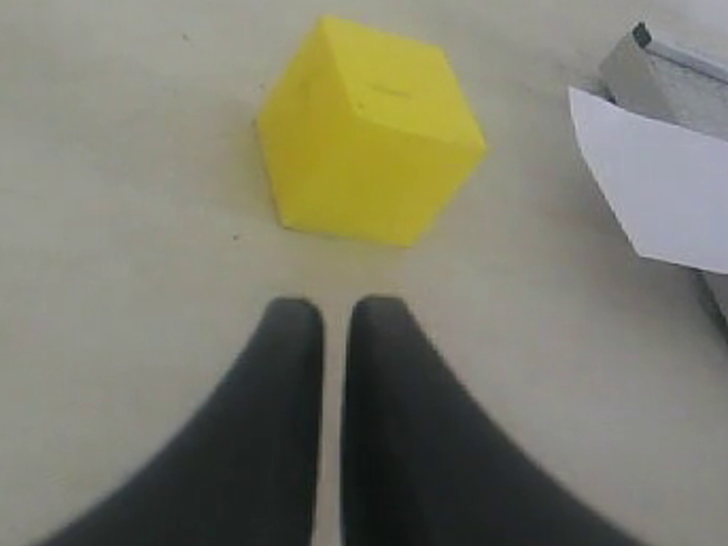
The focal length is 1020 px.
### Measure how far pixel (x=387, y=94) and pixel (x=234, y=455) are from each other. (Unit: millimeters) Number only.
305

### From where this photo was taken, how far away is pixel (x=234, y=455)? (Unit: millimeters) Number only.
82

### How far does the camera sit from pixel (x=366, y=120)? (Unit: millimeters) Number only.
357

